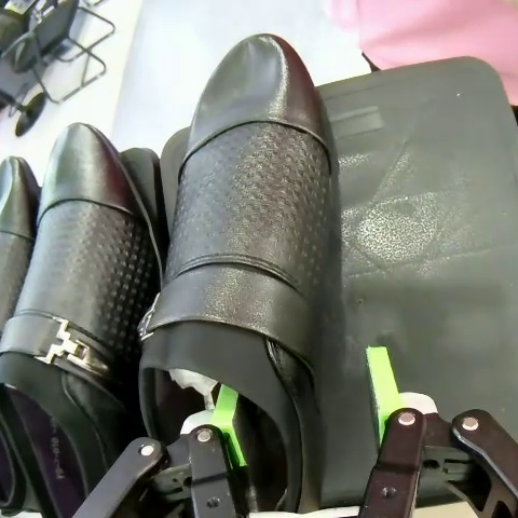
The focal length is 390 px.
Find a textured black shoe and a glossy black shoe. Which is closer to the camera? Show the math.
Textured black shoe: at (10, 223), depth ≈ 23.2 cm
Glossy black shoe: at (234, 318), depth ≈ 13.1 cm
Comparison: 13.1 < 23.2
Closer to the camera: glossy black shoe
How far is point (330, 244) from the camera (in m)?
0.178
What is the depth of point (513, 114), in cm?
18.3
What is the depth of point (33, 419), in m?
0.186
